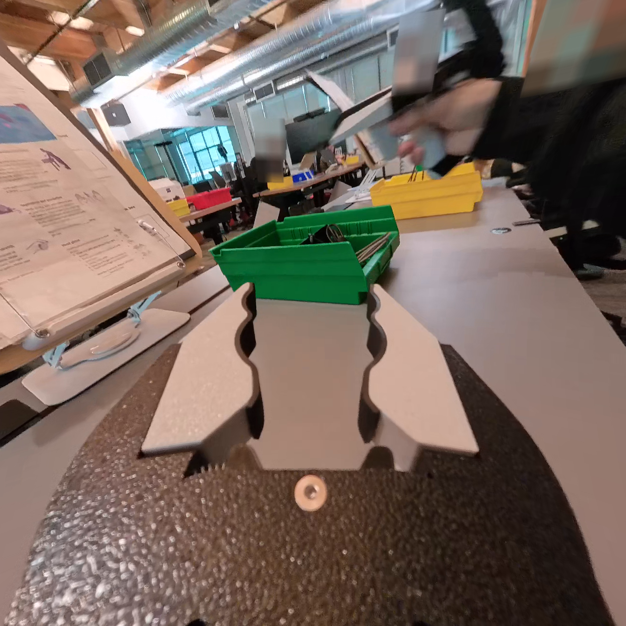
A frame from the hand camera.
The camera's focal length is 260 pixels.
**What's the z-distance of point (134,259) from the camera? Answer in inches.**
15.2 inches

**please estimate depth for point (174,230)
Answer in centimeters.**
45.6 centimeters

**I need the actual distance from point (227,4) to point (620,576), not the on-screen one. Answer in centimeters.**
458.4 centimeters

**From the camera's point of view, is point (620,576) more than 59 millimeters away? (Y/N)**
Y

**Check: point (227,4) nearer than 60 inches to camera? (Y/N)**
N

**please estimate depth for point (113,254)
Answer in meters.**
0.369 meters

